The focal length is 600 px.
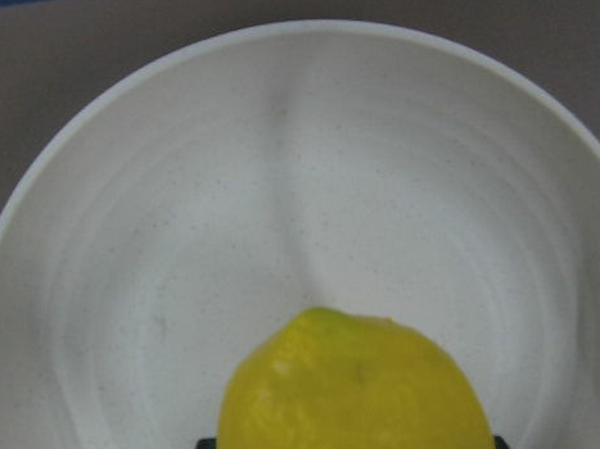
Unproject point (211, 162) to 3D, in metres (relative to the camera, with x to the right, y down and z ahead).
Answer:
(-0.026, -0.018, 0.177)

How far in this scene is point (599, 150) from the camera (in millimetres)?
159

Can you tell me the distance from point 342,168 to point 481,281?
0.056 metres

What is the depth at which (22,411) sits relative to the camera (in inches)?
6.87

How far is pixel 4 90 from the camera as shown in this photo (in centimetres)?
17.9

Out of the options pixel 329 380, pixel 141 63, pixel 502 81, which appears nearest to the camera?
pixel 329 380

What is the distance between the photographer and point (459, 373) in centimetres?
13.4

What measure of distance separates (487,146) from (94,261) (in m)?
0.121

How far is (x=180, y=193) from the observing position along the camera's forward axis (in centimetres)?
17.9

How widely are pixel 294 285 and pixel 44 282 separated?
0.241 ft

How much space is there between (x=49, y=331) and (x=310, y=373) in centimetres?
9.9

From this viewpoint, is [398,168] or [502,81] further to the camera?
[398,168]

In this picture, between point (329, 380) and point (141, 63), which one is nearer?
point (329, 380)

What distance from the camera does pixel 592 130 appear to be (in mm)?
184

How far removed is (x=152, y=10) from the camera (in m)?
0.177

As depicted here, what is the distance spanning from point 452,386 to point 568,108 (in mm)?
103

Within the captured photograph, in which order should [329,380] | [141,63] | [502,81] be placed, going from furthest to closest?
[141,63] → [502,81] → [329,380]

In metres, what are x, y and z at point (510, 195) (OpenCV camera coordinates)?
(0.063, -0.009, 0.179)

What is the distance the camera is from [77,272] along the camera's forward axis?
0.584 ft

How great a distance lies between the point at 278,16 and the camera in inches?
6.99

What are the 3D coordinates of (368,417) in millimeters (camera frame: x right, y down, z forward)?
(13, 37, 112)

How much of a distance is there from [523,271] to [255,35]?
0.107 m
